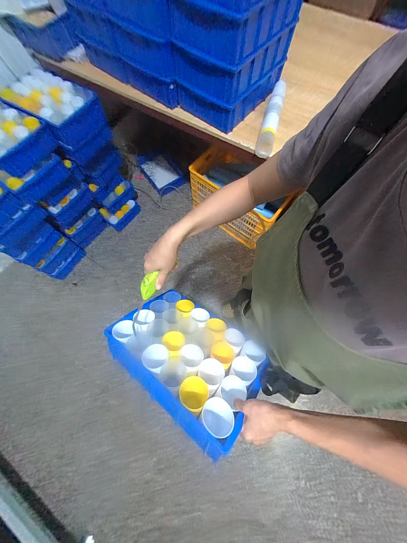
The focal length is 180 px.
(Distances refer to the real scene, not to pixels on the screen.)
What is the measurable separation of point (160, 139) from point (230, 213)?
146.0cm

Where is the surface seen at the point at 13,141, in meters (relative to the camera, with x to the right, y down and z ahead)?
(-0.758, -0.516, 0.730)

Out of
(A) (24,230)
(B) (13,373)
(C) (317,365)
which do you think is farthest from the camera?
(B) (13,373)

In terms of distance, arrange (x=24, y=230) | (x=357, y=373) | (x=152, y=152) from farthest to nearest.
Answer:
(x=152, y=152), (x=24, y=230), (x=357, y=373)

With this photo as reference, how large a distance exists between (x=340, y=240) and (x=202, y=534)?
1527mm

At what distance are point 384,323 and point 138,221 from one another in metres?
1.52

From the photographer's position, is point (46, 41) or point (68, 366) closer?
point (46, 41)

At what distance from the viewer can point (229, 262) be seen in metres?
1.39

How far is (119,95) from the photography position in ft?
2.58

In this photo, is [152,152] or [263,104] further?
[152,152]

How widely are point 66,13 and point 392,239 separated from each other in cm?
130.2

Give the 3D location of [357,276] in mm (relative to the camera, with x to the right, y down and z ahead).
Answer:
(151, 4, 179)

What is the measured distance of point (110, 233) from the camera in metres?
1.41

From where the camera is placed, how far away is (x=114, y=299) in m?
1.27

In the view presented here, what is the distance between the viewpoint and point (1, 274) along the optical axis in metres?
1.22

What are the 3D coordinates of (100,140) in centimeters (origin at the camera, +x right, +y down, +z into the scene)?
(-59.1, -74.8, 104.8)

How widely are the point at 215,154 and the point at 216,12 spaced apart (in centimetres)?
71.0

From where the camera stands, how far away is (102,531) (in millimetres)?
888

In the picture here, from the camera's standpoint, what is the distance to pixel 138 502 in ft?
3.06

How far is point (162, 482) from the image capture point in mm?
969

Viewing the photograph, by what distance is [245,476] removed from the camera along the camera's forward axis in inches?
39.07

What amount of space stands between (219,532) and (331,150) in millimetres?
1608

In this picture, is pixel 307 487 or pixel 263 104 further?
pixel 307 487
